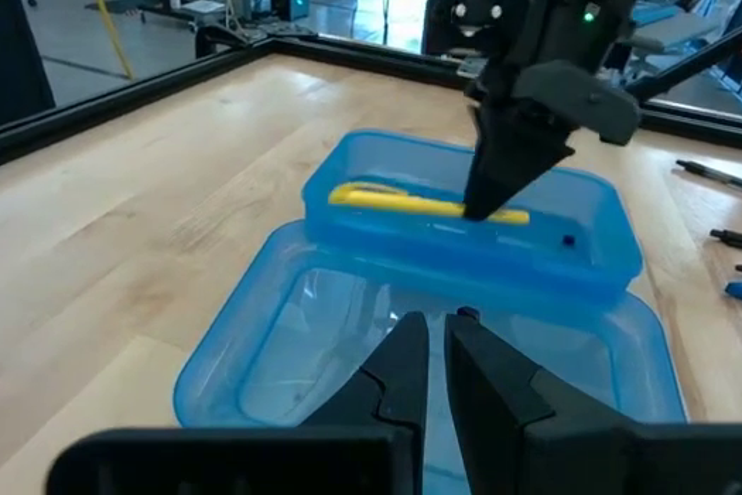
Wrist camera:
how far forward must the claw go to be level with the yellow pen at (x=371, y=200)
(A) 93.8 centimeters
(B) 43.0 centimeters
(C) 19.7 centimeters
(C) 19.7 centimeters
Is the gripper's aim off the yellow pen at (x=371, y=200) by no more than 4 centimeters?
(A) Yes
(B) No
(A) Yes
